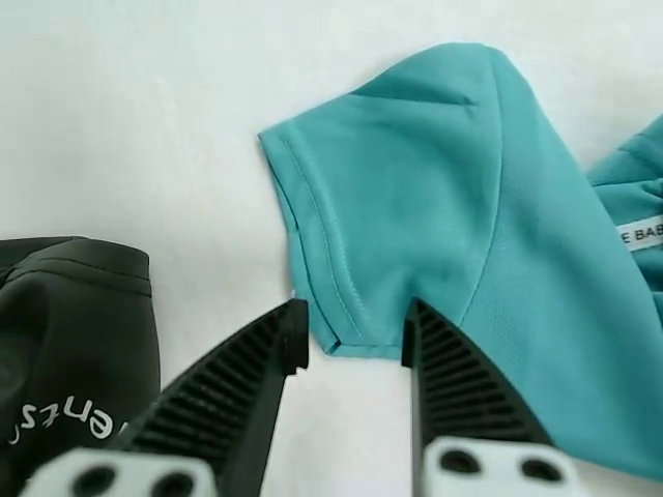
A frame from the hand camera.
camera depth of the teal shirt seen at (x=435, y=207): 19.1 centimetres
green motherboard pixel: Not in the image
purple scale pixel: Can't see any purple scale
